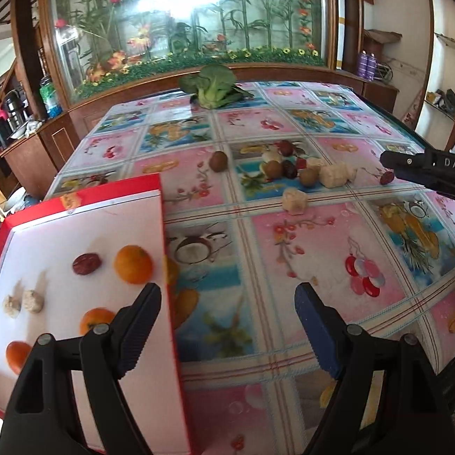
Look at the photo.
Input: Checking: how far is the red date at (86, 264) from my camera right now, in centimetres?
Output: The depth is 16.0 centimetres.
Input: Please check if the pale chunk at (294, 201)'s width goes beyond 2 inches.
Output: no
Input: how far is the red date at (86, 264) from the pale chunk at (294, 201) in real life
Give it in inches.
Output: I get 7.9 inches.
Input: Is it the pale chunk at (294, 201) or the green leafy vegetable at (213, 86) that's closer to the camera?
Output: The pale chunk, it seems.
